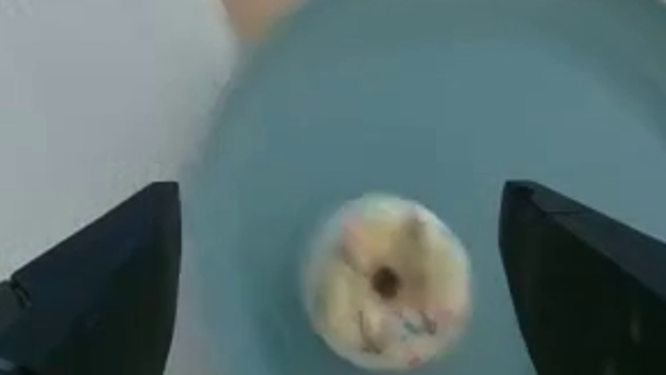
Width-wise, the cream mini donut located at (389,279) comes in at 4.6 centimeters.
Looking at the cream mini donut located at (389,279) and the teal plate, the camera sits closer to the cream mini donut.
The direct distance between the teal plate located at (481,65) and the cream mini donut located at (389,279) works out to 8.5 centimeters.
